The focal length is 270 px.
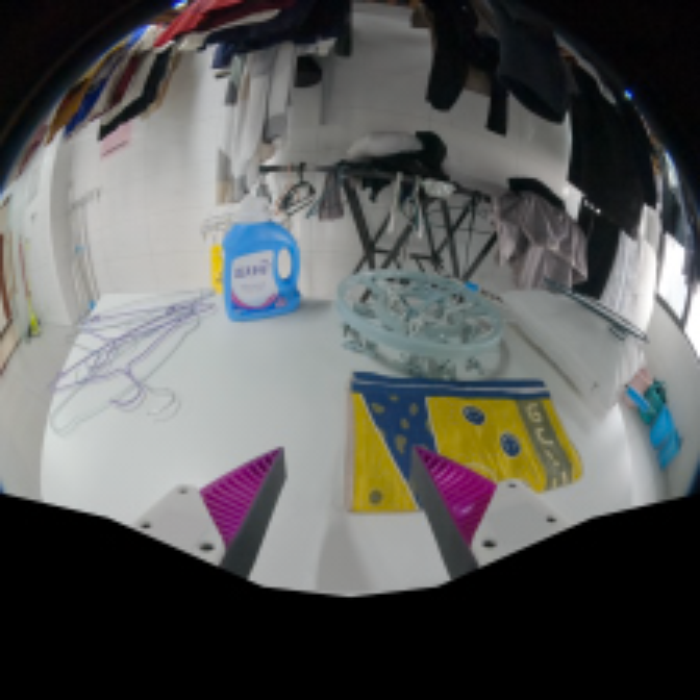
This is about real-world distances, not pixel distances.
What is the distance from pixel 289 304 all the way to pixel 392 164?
2.850 ft

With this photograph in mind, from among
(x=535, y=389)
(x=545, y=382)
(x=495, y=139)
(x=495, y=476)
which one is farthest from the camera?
(x=495, y=139)

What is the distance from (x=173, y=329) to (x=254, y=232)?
0.813 feet

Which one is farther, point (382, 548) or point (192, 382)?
point (192, 382)

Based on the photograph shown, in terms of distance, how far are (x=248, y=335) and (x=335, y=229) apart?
1283 mm

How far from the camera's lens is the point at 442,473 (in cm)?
11.6

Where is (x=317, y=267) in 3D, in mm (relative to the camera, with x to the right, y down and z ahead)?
(-210, -519, 1676)

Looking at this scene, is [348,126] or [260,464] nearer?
[260,464]

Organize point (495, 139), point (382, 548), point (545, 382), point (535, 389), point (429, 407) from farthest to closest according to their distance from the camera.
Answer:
1. point (495, 139)
2. point (545, 382)
3. point (535, 389)
4. point (429, 407)
5. point (382, 548)

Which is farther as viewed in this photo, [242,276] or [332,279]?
[332,279]

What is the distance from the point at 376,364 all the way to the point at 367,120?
1.399m

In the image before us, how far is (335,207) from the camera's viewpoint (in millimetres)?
1136

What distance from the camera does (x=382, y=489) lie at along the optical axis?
0.833ft

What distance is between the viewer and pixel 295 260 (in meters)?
0.507

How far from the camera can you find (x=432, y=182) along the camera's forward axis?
851 millimetres

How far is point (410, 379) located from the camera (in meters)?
0.392

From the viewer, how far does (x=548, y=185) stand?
1.208 m

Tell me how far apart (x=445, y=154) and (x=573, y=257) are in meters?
0.741

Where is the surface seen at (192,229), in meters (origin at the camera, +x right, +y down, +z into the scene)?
(-1.007, -0.759, 1.404)

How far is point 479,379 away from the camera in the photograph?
42.2 cm

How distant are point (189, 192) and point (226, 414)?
1.637 metres

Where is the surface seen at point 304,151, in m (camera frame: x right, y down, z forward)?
(-0.246, -1.064, 1.175)

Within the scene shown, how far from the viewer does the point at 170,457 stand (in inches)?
9.78
